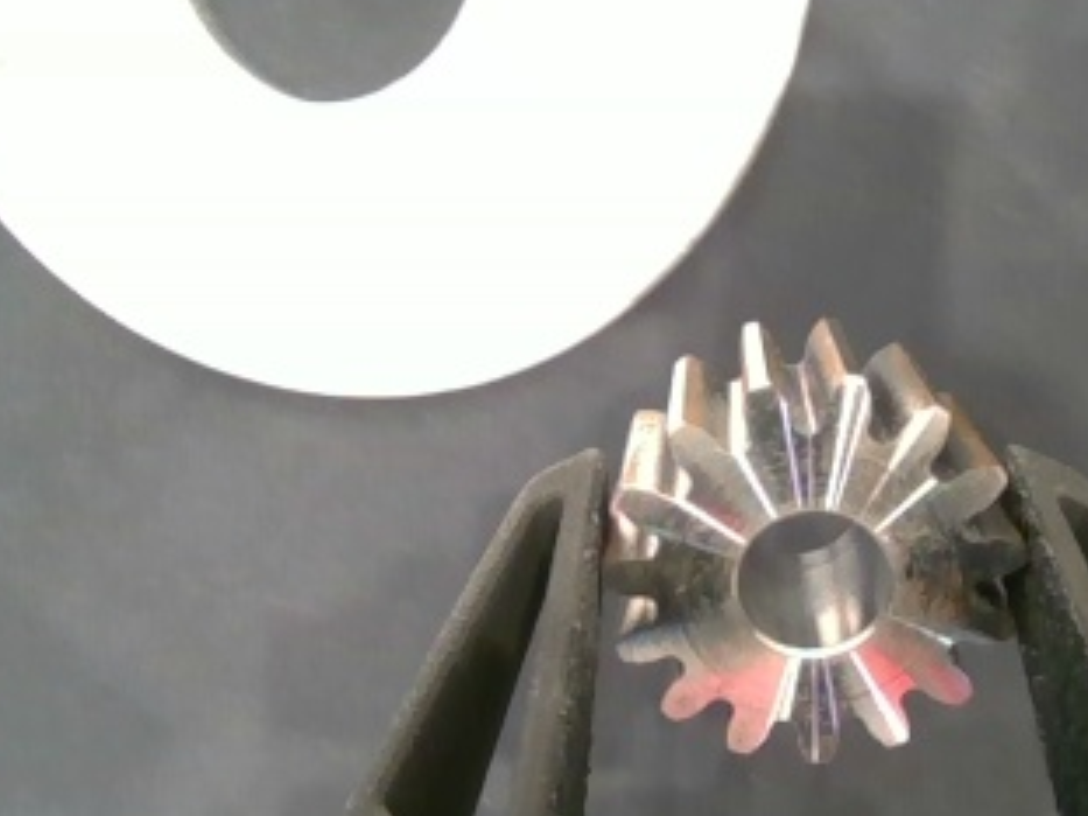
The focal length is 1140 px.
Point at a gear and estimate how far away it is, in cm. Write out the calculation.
Position in the image: (813, 541)
Edge pixels: (615, 513), (1017, 567)
Apparent size = √((1017 − 615)² + (567 − 513)²) = 406 px
Real size ≈ 4.0 cm
Depth = focal length × real size ÷ apparent size = 1140 × 4.0 ÷ 406 = 11.2 cm
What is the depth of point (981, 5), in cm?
16.4
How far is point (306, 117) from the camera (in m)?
0.170
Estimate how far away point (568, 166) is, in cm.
16.9
